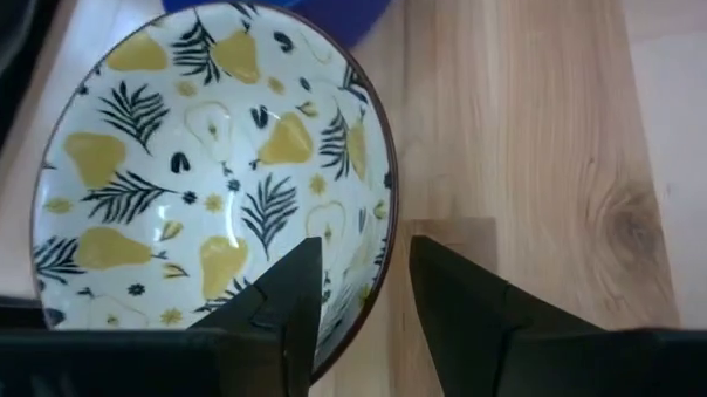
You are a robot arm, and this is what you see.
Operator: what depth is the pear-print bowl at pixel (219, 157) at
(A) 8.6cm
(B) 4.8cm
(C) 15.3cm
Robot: C
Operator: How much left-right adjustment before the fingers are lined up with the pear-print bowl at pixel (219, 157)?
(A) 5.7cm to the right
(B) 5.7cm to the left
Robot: B
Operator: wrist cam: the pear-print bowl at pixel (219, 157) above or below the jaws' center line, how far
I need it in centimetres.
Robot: 1.6cm up
